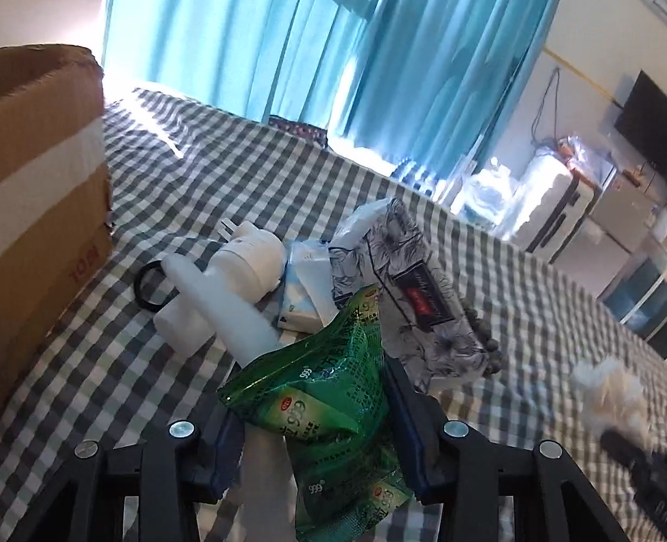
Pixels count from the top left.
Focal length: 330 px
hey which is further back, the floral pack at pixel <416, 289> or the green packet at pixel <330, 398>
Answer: The floral pack is farther.
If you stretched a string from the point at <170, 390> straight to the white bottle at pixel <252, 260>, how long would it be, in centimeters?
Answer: My estimate is 9.3 cm.
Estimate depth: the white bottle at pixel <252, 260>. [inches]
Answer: It's about 7.9 in away.
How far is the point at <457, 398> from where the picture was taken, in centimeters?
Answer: The depth is 21.2 cm.
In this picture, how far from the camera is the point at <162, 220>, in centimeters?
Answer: I'd say 24.3 cm.
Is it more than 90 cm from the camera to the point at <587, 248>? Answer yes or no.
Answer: yes
